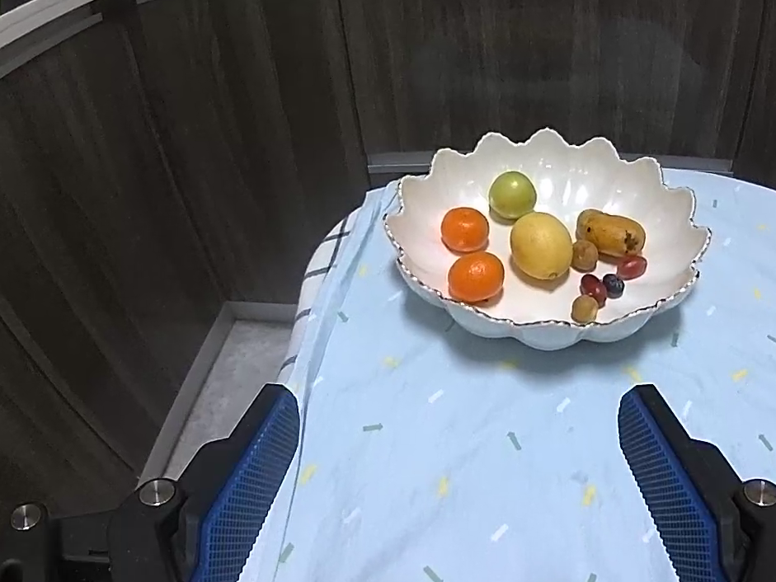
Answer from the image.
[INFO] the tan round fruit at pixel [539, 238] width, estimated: 2.1 inches
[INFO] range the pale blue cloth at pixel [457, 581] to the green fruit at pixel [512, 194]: 13.9 inches
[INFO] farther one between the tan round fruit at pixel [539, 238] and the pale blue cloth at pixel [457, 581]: the tan round fruit
